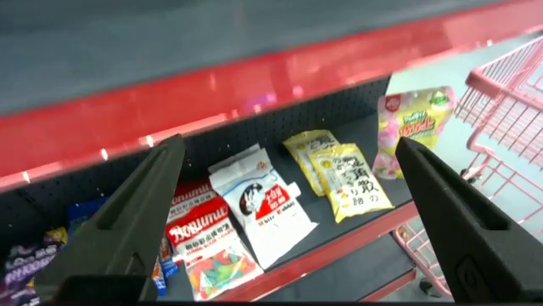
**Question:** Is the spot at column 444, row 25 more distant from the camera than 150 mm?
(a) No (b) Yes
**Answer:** (b) Yes

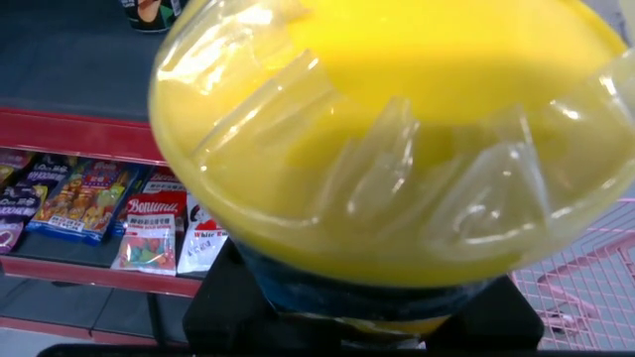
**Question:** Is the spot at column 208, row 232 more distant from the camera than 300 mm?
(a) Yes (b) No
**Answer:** (a) Yes

